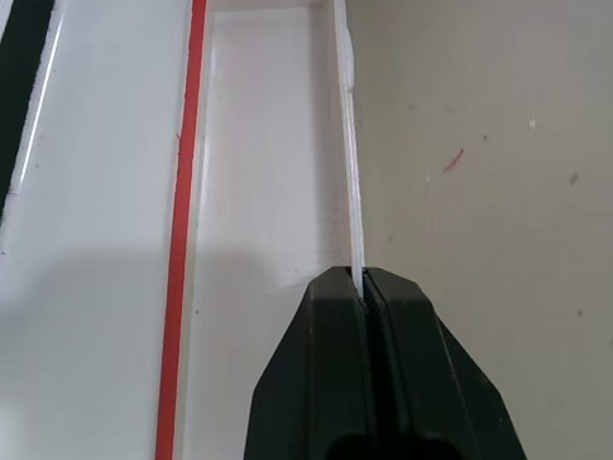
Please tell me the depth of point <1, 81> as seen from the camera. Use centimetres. 12.1 centimetres
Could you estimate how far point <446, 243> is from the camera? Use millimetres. 114 millimetres
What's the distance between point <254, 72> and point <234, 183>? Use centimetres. 3.3 centimetres
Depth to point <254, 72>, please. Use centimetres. 13.3 centimetres
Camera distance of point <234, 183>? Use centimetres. 12.0 centimetres
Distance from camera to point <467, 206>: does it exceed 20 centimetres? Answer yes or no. No
